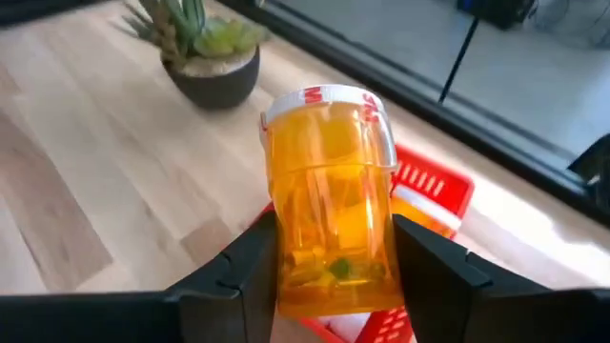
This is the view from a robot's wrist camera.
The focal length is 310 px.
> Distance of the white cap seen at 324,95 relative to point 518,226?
26.2 cm.
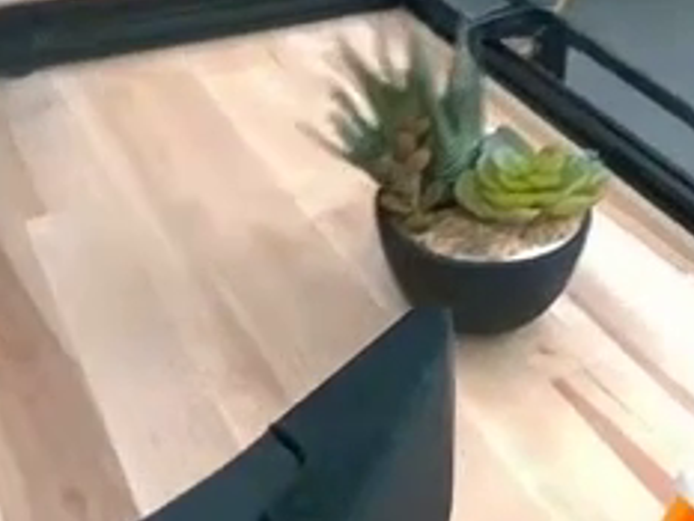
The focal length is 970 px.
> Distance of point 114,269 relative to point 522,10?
34.9 cm.
